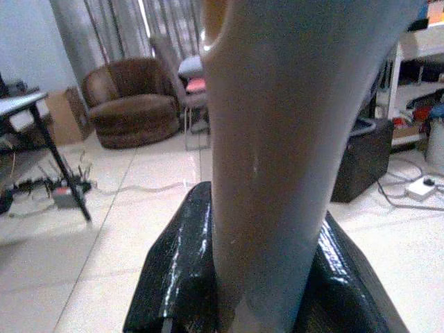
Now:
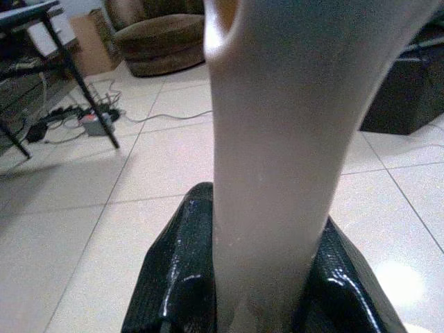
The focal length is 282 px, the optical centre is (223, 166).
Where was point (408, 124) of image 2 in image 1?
[346, 194]
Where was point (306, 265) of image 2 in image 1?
on the gripper
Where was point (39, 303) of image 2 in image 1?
out of view
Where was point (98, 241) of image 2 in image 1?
[70, 319]
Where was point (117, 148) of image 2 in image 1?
[89, 220]
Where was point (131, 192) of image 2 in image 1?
[104, 265]
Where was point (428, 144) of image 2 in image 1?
[364, 211]
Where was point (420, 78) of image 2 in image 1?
[350, 160]
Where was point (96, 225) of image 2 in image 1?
[68, 302]
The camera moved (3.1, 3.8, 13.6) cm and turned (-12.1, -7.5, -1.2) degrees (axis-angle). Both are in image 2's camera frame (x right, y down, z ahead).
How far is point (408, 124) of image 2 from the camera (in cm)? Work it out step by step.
Match in image 1: (346, 194)
Lens distortion: small
With the camera's turn undone = (346, 194) rotated by (12.1, 7.5, 1.2) degrees = (393, 137)
Disparity in x = 393 - 408 = -15 px
Pixels from centre = 393 - 223 = 170 px
Depth = (focal length · move right - pixels from centre · move ahead) / disparity = (282 · 3.1 - 170 · 13.6) / (-15) = (874.2 - 2312) / (-15) = -1437.8 / (-15) = 95.9 cm
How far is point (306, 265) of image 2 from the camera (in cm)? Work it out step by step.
Match in image 1: it moves with the camera, so can't triangulate
Depth ≈ 5.7 cm
